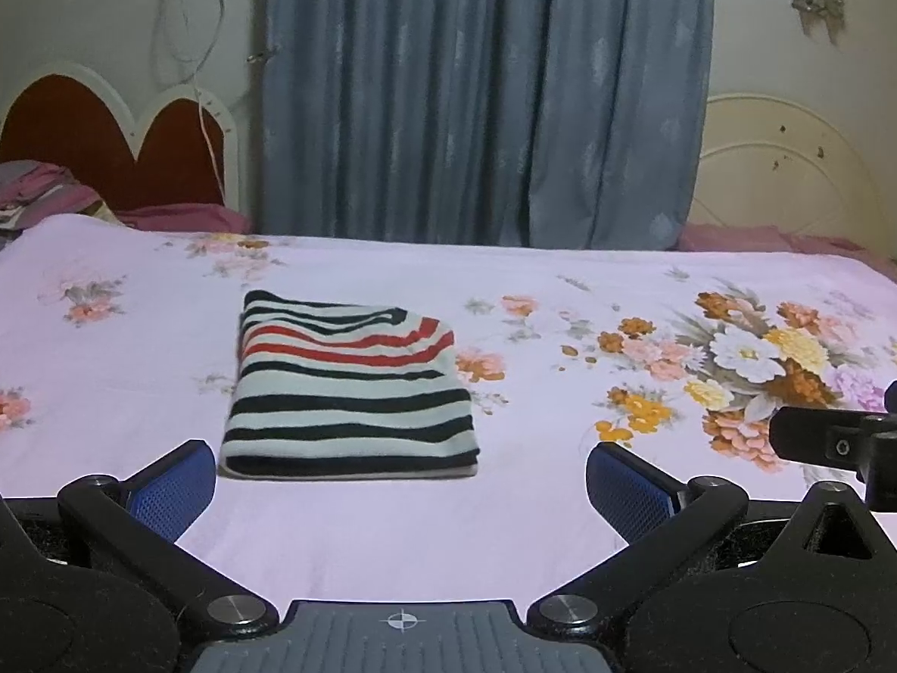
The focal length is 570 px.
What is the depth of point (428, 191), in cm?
199.7
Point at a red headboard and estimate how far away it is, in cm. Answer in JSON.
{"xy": [101, 143], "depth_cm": 183.5}
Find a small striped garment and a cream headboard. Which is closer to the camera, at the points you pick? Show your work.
Small striped garment: pixel (348, 389), depth ~ 56.1 cm
Cream headboard: pixel (789, 166), depth ~ 204.4 cm
Comparison: 56.1 < 204.4
Answer: small striped garment
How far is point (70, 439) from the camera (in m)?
0.469
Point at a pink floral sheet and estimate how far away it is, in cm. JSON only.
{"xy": [101, 362], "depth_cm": 58.7}
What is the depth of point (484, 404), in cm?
58.8
